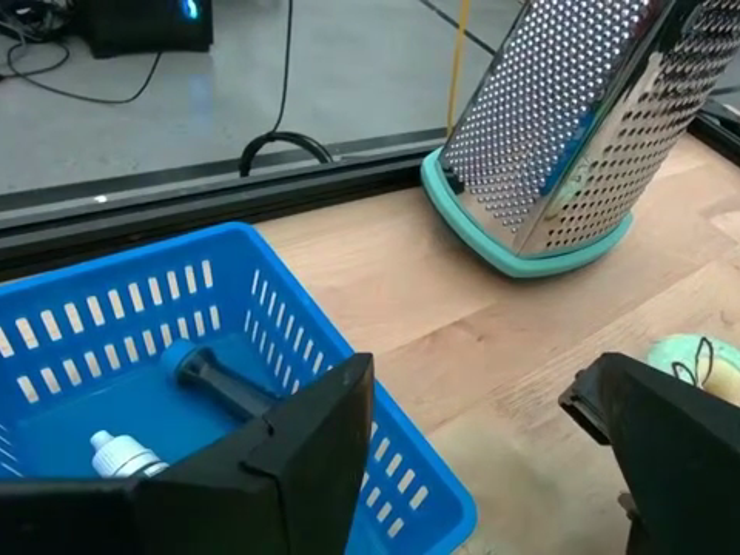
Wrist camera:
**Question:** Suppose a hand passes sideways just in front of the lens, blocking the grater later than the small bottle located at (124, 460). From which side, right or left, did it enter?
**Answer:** Left

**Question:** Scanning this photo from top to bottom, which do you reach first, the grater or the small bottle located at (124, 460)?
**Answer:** The grater

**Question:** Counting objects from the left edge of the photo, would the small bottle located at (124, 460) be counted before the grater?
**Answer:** Yes

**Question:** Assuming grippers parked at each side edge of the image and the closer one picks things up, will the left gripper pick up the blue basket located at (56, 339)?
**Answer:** Yes

